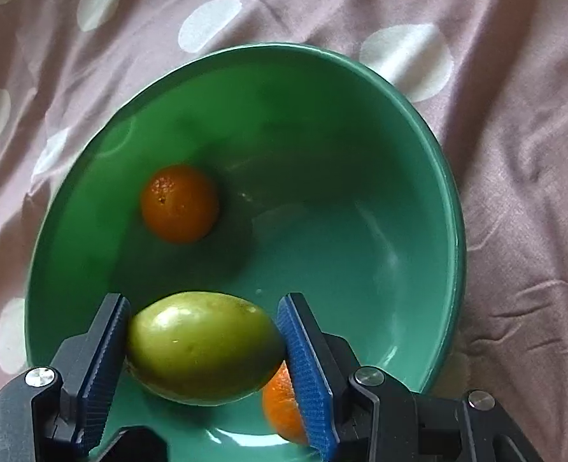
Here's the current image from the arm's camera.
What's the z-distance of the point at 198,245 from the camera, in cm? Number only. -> 23.3
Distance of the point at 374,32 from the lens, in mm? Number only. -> 244
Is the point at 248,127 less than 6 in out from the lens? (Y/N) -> N
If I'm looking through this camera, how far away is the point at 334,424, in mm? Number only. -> 75
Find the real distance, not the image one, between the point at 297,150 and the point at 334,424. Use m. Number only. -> 0.167
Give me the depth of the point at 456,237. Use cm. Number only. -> 10.5
